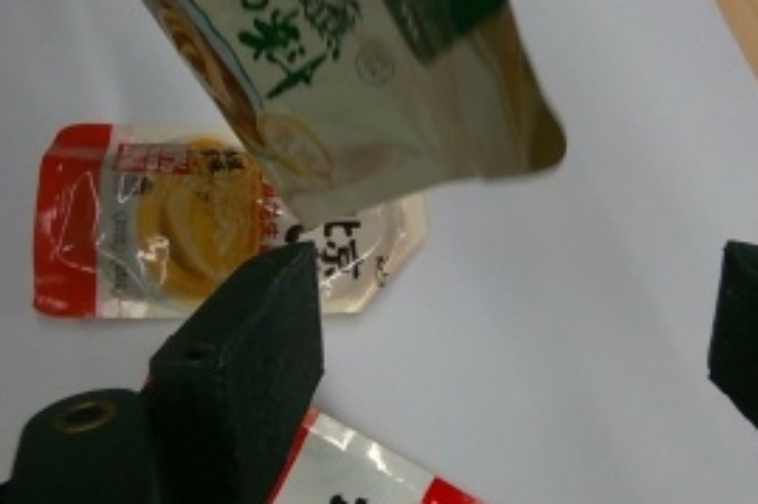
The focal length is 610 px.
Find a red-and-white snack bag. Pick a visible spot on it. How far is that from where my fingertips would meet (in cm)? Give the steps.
Where the fingertips would meet: pixel (514, 277), depth ≈ 11.2 cm
Red-and-white snack bag: pixel (159, 206), depth ≈ 25.4 cm
Forward = object depth − fingertip depth = 25.4 − 11.2 = 14.2 cm
Right of the fingertips ≈ -13.7 cm
Down from the fingertips ≈ -2.1 cm
Distance = √(forward² + right² + down²) = √(14.2² + (-13.7)² + (-2.1)²) = 19.8 cm
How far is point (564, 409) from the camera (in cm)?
29.5
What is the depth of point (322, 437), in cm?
25.2
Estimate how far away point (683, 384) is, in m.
0.319
